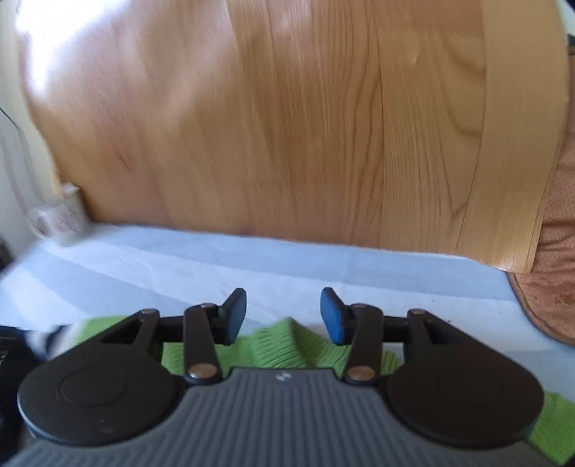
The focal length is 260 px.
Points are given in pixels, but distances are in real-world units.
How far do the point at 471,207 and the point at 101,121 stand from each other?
45.4 centimetres

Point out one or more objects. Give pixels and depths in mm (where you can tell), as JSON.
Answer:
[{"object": "brown cushion", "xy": [553, 269]}, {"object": "garment", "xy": [284, 348], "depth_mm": 147}]

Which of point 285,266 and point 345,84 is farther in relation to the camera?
point 285,266

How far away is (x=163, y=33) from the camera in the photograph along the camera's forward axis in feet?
0.666

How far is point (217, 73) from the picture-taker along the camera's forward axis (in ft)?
0.726

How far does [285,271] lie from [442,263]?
0.157 m

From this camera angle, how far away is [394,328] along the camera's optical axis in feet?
0.270

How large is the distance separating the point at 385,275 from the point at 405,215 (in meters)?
0.064

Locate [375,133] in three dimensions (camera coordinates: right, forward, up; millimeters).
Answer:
(80, 212, 82)

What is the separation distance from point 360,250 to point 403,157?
10.4 cm

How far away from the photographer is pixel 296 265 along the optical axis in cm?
26.0

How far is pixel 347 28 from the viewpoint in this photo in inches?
6.51

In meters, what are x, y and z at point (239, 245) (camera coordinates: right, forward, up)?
(-0.049, 0.304, -0.019)

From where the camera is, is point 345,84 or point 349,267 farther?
point 349,267

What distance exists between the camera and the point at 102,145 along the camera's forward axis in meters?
0.309

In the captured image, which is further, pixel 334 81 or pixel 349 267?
pixel 349 267

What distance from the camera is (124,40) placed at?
21.1 centimetres

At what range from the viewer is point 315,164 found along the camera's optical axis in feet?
0.814
